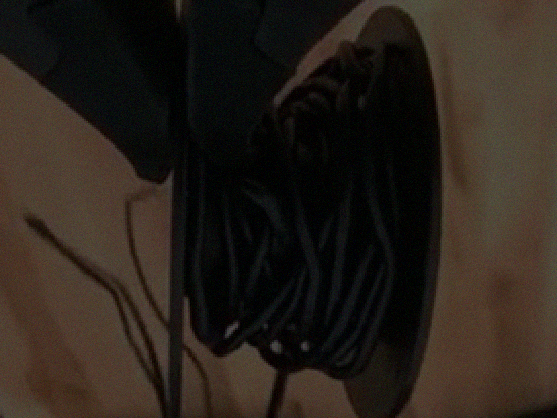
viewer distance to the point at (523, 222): 46.7 cm
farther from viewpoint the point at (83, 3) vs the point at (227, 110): the point at (227, 110)
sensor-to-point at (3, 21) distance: 6.4 cm
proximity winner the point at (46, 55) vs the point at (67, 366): the point at (46, 55)
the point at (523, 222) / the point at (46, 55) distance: 43.4 cm
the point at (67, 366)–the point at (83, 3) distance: 40.3 cm
